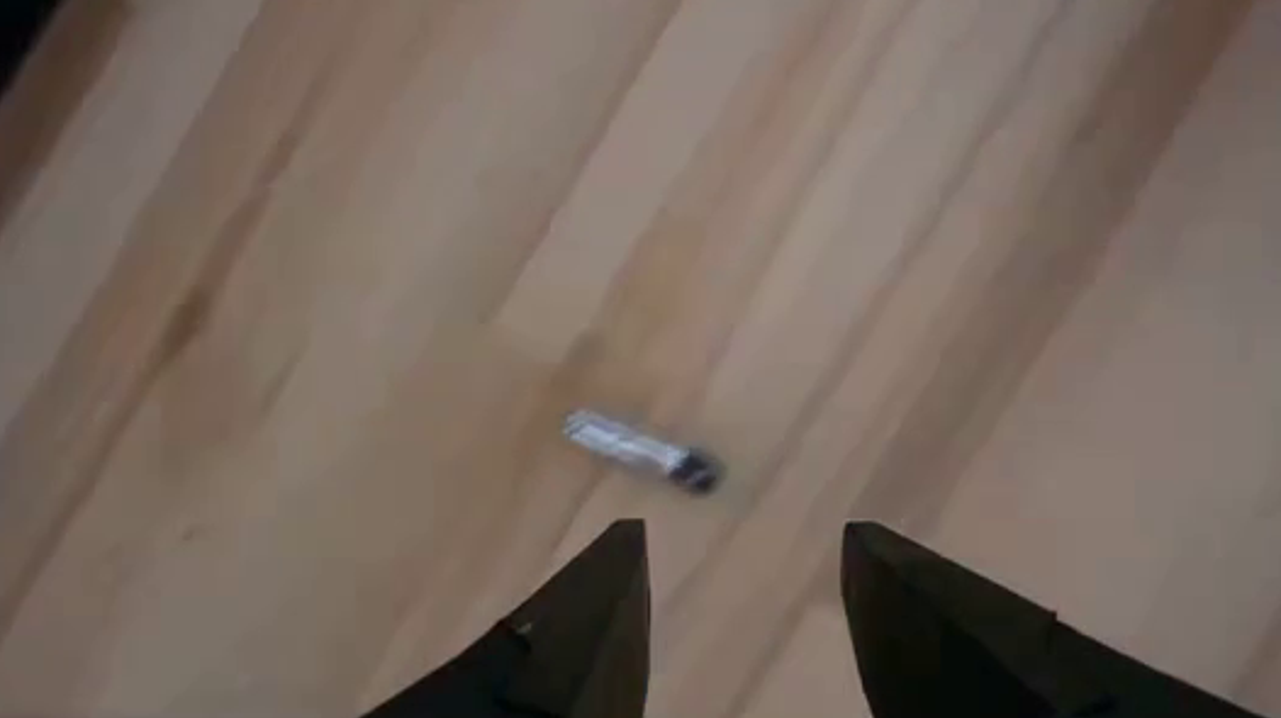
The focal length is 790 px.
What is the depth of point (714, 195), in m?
0.219
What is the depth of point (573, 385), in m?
0.217
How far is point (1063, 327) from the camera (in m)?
0.233
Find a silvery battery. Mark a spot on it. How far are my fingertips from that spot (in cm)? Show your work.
Where the fingertips would meet: at (745, 556), depth ≈ 11.0 cm
Silvery battery: at (641, 449), depth ≈ 21.8 cm
Forward = object depth - fingertip depth = 21.8 - 11.0 = 10.8 cm
Right of the fingertips ≈ -1.9 cm
Down from the fingertips ≈ -1.1 cm
Total distance = sqrt(forward^2 + right^2 + down^2) = sqrt(10.8^2 + (-1.9)^2 + (-1.1)^2) = 11.0 cm
